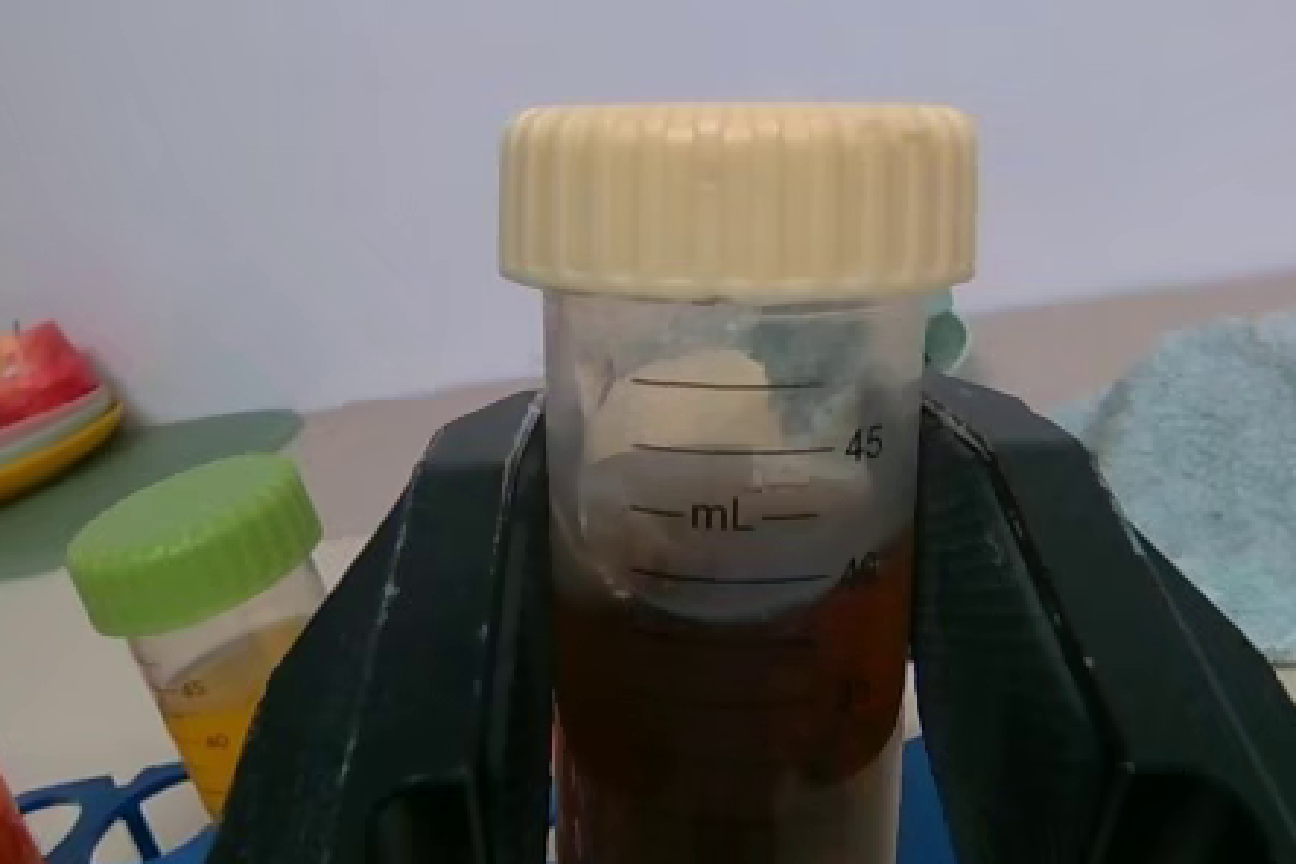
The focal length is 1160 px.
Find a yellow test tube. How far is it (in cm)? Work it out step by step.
Pixel: (197, 570)
Endpoints: (145, 674), (317, 569)
Size in pixels = sqrt((317 - 145)**2 + (674 - 569)**2) = 202 px
True size ~ 2.8 cm
Depth = focal length * true size / size in pixels = 1160 * 2.8 / 202 = 16.1 cm
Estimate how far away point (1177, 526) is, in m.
0.296
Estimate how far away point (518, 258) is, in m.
0.080
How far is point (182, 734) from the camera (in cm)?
16.6
